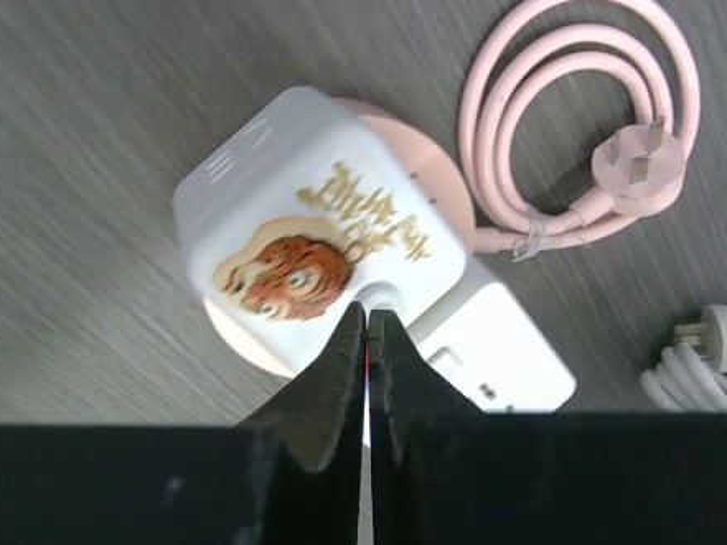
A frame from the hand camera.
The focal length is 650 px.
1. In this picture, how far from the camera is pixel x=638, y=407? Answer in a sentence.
In this image, the depth of pixel x=638, y=407 is roughly 0.354 m.
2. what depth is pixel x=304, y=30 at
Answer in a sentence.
The distance from the camera to pixel x=304, y=30 comes out to 0.217 m.
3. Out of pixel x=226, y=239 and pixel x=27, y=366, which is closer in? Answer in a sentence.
Depth-wise, of pixel x=226, y=239 and pixel x=27, y=366, the nearer is pixel x=226, y=239.
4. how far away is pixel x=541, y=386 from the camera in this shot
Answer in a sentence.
In camera coordinates, pixel x=541, y=386 has a depth of 0.199 m.
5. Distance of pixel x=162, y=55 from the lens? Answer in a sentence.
From where the picture was taken, pixel x=162, y=55 is about 0.207 m away.
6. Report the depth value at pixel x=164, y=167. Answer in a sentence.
From the look of it, pixel x=164, y=167 is 0.221 m from the camera.
